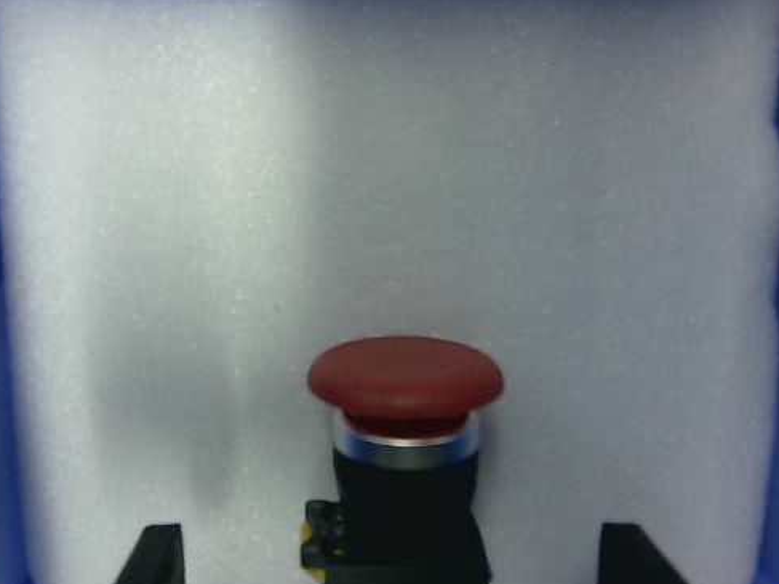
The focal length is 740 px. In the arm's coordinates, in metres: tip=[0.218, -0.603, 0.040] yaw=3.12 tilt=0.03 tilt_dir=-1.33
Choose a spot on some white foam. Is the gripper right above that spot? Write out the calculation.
White foam: at (253, 180)
Where the gripper would land: (399, 544)
Gap right in the picture ~ -0.031 m
Gap up in the picture ~ 0.079 m
Picture right, in the arm's axes = (cos(yaw), sin(yaw)) = (cos(3.12), sin(3.12)) = (-1.000, 0.022)
Picture up, in the arm's axes = (-sin(yaw), cos(yaw)) = (-0.022, -1.000)
Move = gap right * picture right + gap up * picture up = -0.031 * (-1.000, 0.022) + 0.079 * (-0.022, -1.000) = (0.029, -0.080) m
Target = tip + move = (0.218, -0.603) + (0.029, -0.080) = (0.247, -0.683) m
Length of the move = sqrt(0.029**2 + (-0.080)**2) = 0.085 m
Lined up (within 0.02 m)? 0.085 >= 0.02, so no
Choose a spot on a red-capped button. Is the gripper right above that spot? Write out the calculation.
Red-capped button: at (395, 380)
Where the gripper would land: (399, 544)
Gap right in the picture ~ -0.002 m
Gap up in the picture ~ 0.041 m
Picture right, in the arm's axes = (cos(yaw), sin(yaw)) = (cos(3.12), sin(3.12)) = (-1.000, 0.022)
Picture up, in the arm's axes = (-sin(yaw), cos(yaw)) = (-0.022, -1.000)
Move = gap right * picture right + gap up * picture up = -0.002 * (-1.000, 0.022) + 0.041 * (-0.022, -1.000) = (0.001, -0.041) m
Target = tip + move = (0.218, -0.603) + (0.001, -0.041) = (0.219, -0.644) m
Length of the move = sqrt(0.001**2 + (-0.041)**2) = 0.041 m
Lined up (within 0.02 m)? 0.041 >= 0.02, so no
